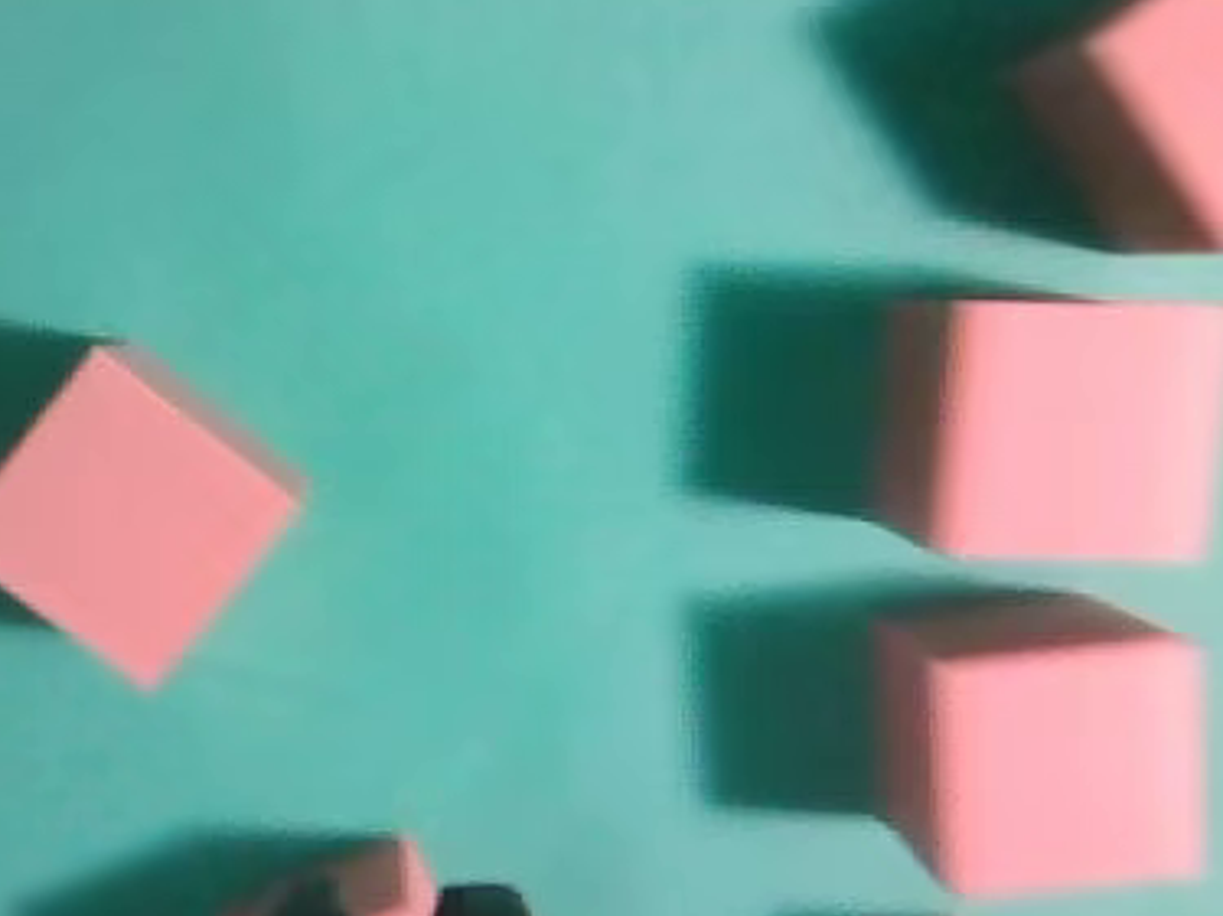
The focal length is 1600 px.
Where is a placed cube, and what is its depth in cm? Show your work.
Pixel: (1055, 425)
Endpoints: (1058, 301), (1058, 559)
Size in the image = 559 − 301 = 258 px
Actual size ≈ 3.0 cm
Depth = focal length × actual size ÷ size in the image = 1600 × 3.0 ÷ 258 = 18.6 cm
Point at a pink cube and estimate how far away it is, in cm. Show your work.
Pixel: (135, 506)
Endpoints: (48, 617), (210, 412)
Size in the image = √((210 − 48)² + (617 − 412)²) = 261 px
Actual size ≈ 3.2 cm
Depth = focal length × actual size ÷ size in the image = 1600 × 3.2 ÷ 261 = 19.6 cm
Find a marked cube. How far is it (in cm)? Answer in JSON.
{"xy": [386, 891], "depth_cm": 21.2}
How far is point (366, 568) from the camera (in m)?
0.221
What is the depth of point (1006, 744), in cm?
19.9
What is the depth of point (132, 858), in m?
0.229
